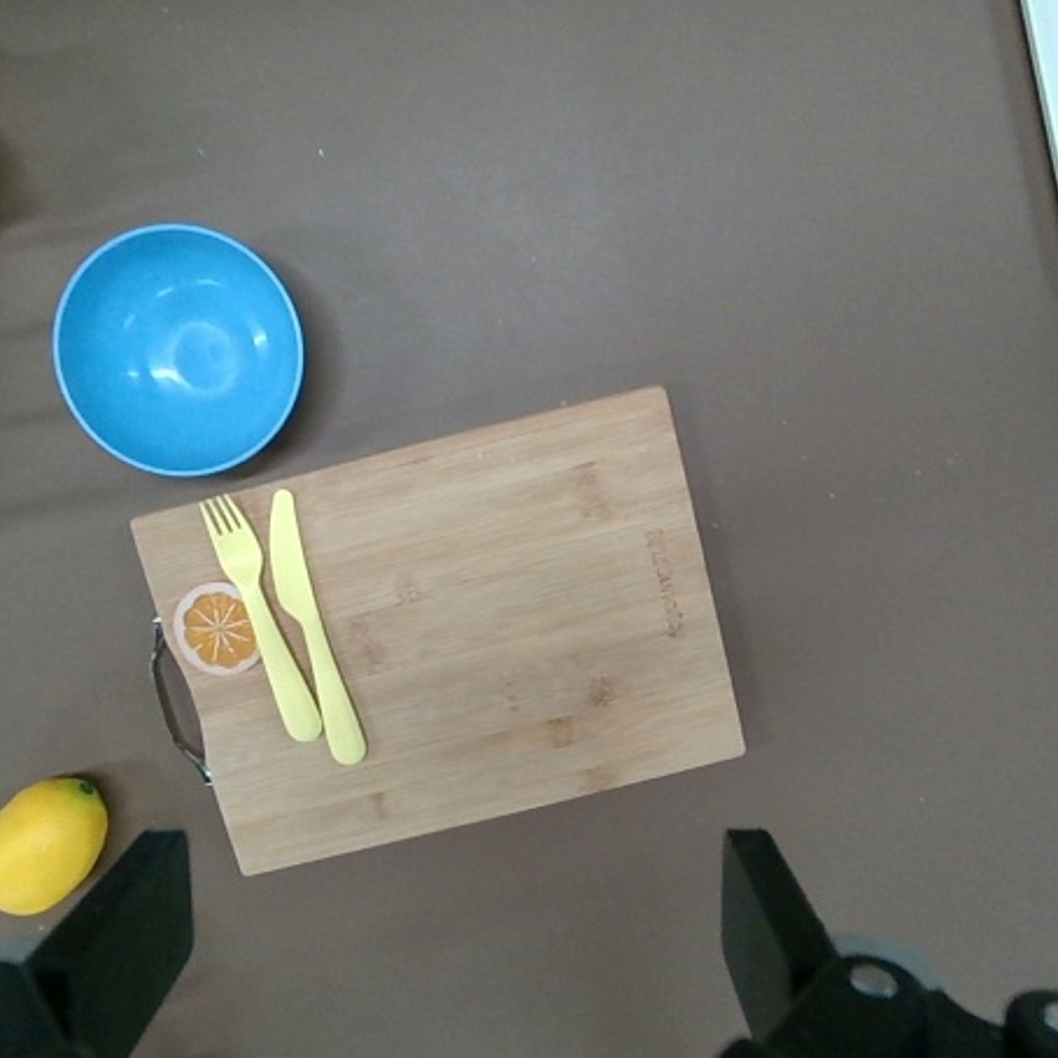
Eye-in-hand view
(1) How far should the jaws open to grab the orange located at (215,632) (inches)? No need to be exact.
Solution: 2 in
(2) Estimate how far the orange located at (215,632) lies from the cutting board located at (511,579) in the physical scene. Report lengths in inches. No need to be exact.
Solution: 7 in
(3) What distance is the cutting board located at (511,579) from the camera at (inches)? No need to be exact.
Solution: 21 in
